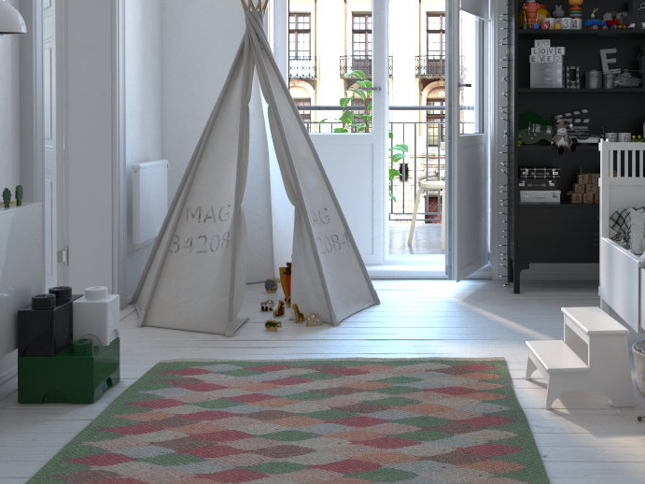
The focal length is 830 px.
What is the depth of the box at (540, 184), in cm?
450.8
